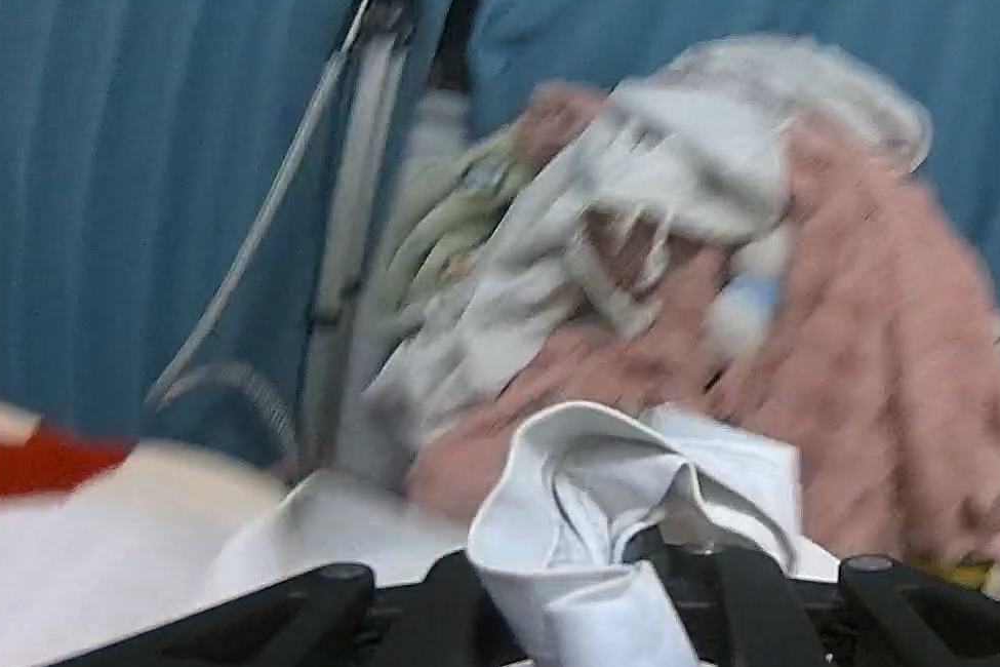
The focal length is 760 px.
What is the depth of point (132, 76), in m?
1.218
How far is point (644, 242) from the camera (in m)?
0.917
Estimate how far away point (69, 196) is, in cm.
125.0
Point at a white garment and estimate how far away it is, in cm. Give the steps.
Location: (687, 161)
Edge pixels: (408, 444), (747, 105)
Size in pixels = sqrt((747 - 408)^2 + (444 - 105)^2) = 479 px
True size: about 63.9 cm
Depth = focal length * true size / size in pixels = 760 * 63.9 / 479 = 101.4 cm
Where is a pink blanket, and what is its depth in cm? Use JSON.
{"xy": [881, 375], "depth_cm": 85.6}
